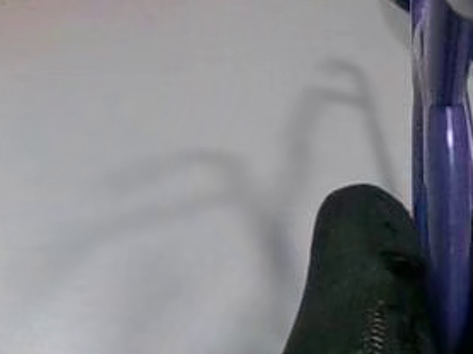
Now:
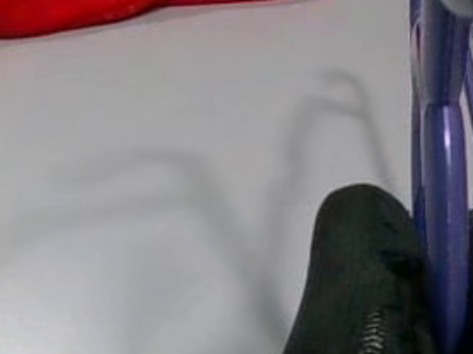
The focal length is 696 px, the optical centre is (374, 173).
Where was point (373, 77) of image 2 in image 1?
[284, 30]
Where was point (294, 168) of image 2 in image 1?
[206, 114]
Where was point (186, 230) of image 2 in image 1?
[99, 172]
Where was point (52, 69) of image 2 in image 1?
out of view
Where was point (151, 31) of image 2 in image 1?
[60, 0]
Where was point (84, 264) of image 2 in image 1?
out of view
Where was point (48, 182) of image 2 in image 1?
out of view
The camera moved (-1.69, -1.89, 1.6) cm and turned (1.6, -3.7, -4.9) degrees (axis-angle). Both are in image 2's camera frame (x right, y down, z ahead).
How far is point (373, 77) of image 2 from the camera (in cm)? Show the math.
Same point in image 1: (284, 30)
Lens distortion: small
Corrected for the turn = (284, 30) rotated by (-1.6, 3.7, 4.9) degrees = (341, 46)
Disparity in x = 341 - 373 = -32 px
Pixels from centre = 341 - 374 = -33 px
Depth = (focal length × move right - pixels from centre × move ahead) / disparity = (696 × (-1.69) - (-33) × 1.6) / (-32) = (-1176.24 - (-52.8)) / (-32) = -1123.44 / (-32) = 35.1 cm
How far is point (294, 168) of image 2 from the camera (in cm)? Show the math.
Same point in image 1: (206, 114)
Lens distortion: small
Corrected for the turn = (206, 114) rotated by (-1.6, 3.7, 4.9) degrees = (258, 122)
Disparity in y = 122 - 168 = -46 px
Pixels from centre = 122 - 173 = -51 px
Depth = (focal length × move down - pixels from centre × move ahead) / disparity = (696 × (-1.89) - (-51) × 1.6) / (-46) = (-1315.44 - (-81.6)) / (-46) = -1233.84 / (-46) = 26.8 cm
